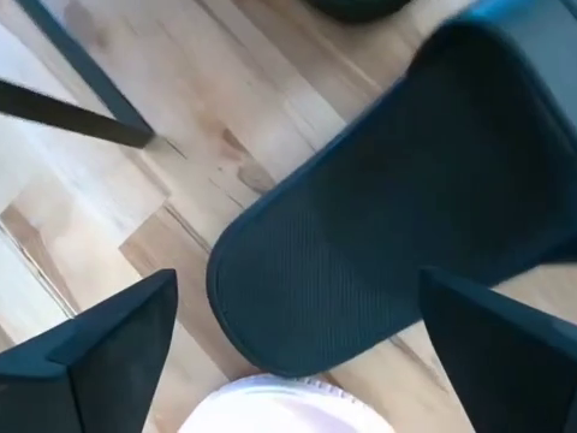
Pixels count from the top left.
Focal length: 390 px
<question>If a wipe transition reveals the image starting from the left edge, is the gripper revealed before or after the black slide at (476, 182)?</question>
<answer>Before</answer>
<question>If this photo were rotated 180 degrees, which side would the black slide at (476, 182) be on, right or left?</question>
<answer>Left</answer>
